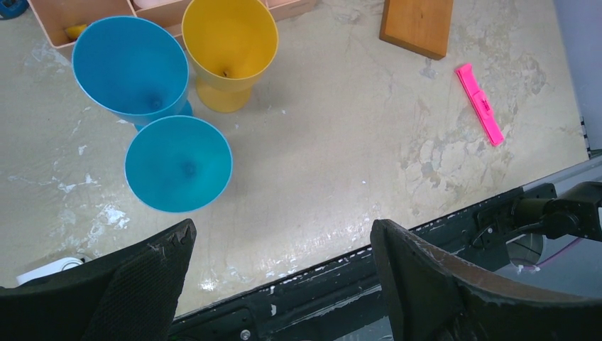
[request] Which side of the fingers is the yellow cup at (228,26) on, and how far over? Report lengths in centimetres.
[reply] About 7.2 cm left.
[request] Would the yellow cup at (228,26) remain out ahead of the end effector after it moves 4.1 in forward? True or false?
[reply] true
